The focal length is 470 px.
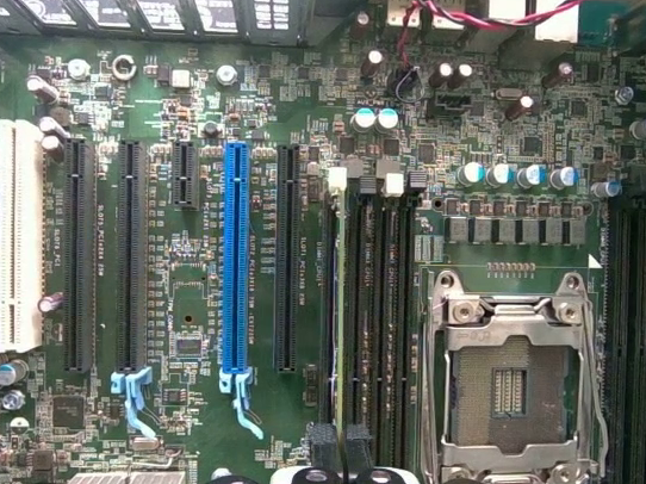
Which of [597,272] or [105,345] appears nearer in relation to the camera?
[105,345]

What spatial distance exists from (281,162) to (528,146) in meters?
0.11

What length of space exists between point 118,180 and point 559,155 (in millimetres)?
187

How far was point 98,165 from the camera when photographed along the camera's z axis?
18.9 centimetres

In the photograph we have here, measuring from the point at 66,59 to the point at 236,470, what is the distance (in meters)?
0.18

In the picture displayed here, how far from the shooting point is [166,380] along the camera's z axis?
0.19 metres

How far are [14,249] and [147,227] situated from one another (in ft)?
0.16

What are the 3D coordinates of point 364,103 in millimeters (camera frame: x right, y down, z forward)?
(17, -58, 200)

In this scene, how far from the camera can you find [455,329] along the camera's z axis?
19.3 centimetres

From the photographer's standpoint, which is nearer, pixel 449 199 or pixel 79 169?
pixel 79 169

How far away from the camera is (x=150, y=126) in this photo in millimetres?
192

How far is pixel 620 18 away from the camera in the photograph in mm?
205

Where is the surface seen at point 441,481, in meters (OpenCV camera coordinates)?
(0.050, 0.101, 0.193)

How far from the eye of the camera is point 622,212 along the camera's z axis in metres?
0.21

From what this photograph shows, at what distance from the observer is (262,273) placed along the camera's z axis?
0.636 feet

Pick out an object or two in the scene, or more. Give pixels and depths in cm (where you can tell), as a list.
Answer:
- open processor socket (511, 385): 20.0 cm
- ram (342, 306)

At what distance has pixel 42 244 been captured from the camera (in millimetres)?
183
